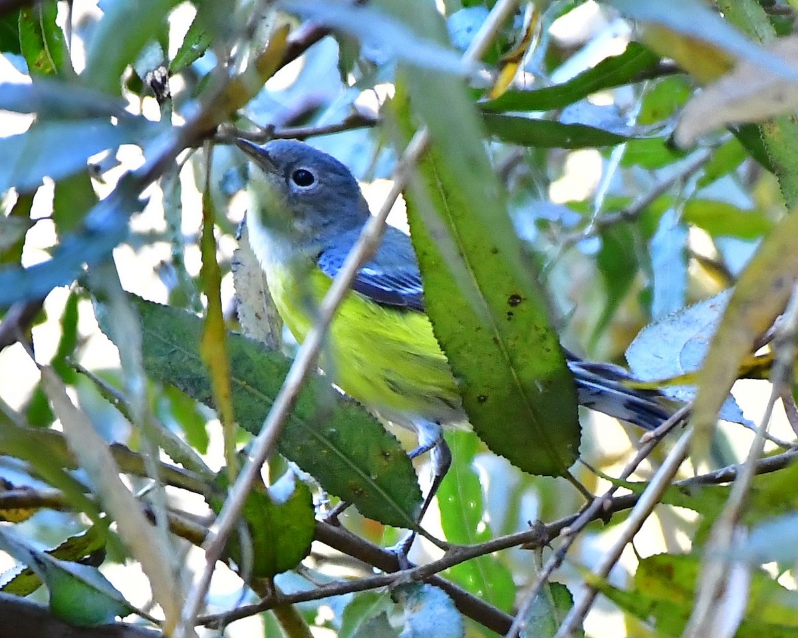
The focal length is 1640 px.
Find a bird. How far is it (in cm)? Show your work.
Position in the image: (376, 304)
Endpoints: (236, 141), (651, 428)
Size in pixels = √((651 − 236)² + (428 − 141)²) = 505 px
Physical size ≈ 11.8 cm
Distance from the camera = focal length × physical size ÷ size in pixels = 1640 × 11.8 ÷ 505 = 38.3 cm
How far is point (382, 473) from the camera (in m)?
0.251
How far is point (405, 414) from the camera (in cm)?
37.8
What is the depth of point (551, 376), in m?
0.243
